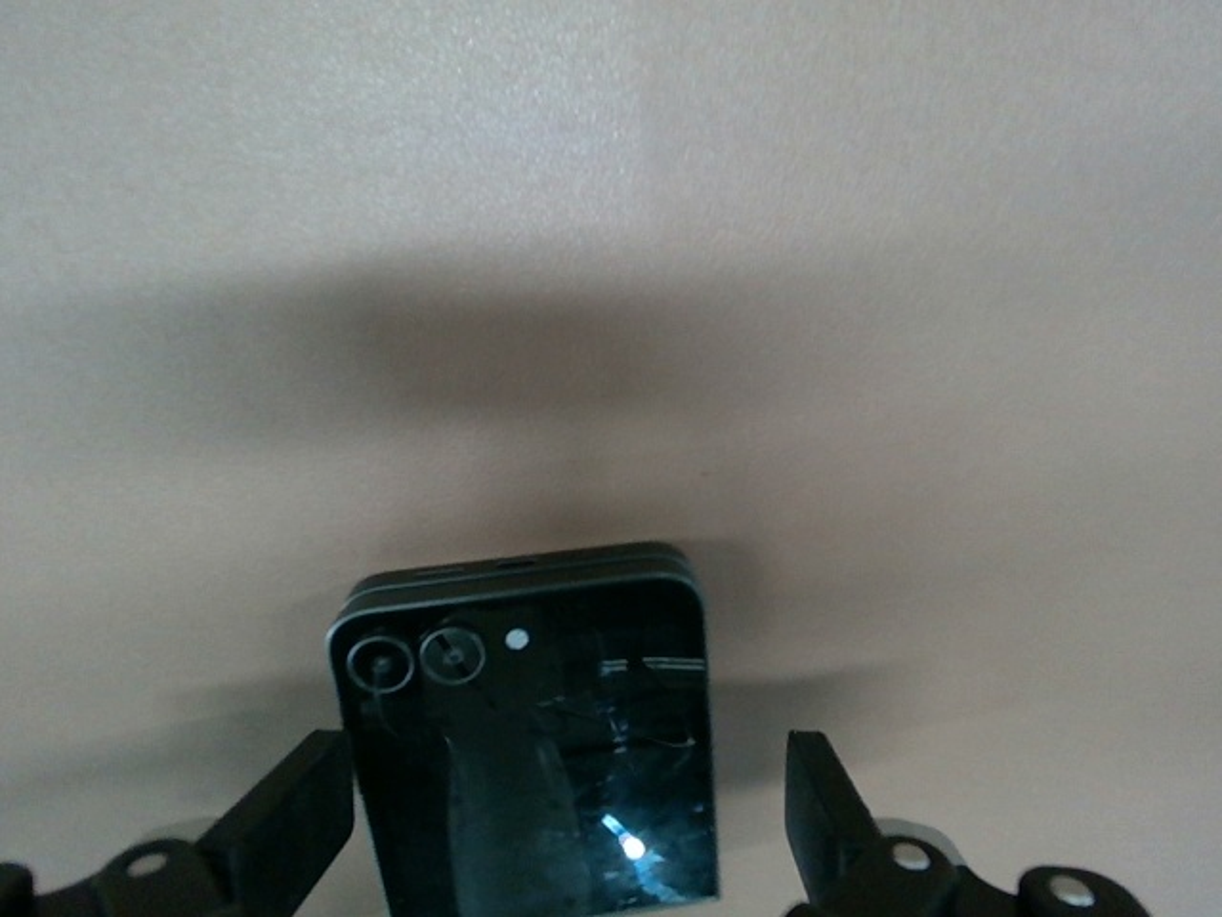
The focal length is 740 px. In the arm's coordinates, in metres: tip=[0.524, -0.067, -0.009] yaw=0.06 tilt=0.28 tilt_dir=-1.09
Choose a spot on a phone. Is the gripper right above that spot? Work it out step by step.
Phone: at (535, 734)
Going straight down, the gripper lands at: (570, 746)
Offset right in the picture ≈ -0.007 m
Offset up in the picture ≈ 0.015 m
Picture right, in the arm's axes = (cos(yaw), sin(yaw)) = (cos(0.06), sin(0.06)) = (0.998, 0.060)
Picture up, in the arm's axes = (-sin(yaw), cos(yaw)) = (-0.060, 0.998)
Move = offset right * picture right + offset up * picture up = -0.007 * (0.998, 0.060) + 0.015 * (-0.060, 0.998) = (-0.008, 0.015) m
New position = tip + move = (0.524, -0.067) + (-0.008, 0.015) = (0.516, -0.052) m
Distance to move = sqrt((-0.008)^2 + 0.015^2) = 0.017 m
Lined up (within 0.02 m)? 0.017 < 0.02, so yes
